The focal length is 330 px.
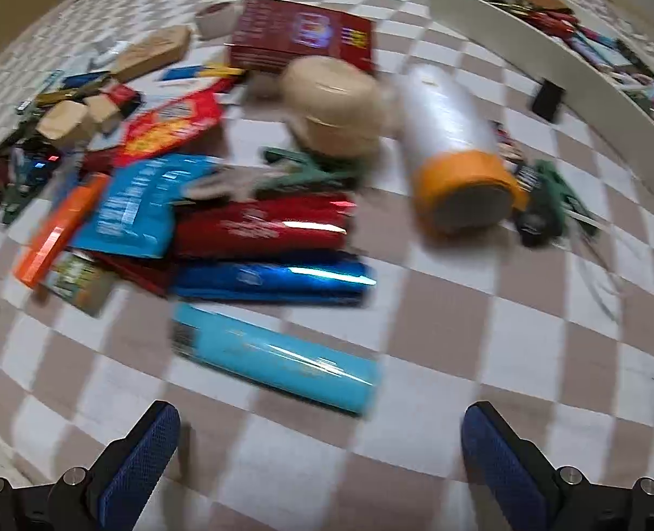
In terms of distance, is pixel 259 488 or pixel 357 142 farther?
pixel 357 142

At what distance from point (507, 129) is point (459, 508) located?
216 mm

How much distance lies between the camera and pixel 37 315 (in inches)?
5.52

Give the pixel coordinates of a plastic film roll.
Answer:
[456,153]

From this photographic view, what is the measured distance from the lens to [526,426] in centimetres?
10.6

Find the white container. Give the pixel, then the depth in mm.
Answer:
(565, 94), 201 mm

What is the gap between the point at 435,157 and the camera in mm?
125

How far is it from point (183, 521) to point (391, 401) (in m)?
0.098

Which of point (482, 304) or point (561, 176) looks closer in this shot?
point (482, 304)

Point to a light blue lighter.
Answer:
[275,358]

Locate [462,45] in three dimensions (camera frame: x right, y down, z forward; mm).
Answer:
(124, -211, 245)

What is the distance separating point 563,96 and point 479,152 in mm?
188

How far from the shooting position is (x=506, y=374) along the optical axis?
117mm

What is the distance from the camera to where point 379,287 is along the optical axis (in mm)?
138

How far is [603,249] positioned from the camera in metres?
0.143

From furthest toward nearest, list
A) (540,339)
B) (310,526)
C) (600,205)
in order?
(600,205) → (540,339) → (310,526)

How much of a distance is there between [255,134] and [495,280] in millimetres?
153

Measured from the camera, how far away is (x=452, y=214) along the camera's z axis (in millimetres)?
138

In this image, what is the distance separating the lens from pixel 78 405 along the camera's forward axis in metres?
0.117

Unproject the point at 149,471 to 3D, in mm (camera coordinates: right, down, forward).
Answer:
(-53, 59, 74)
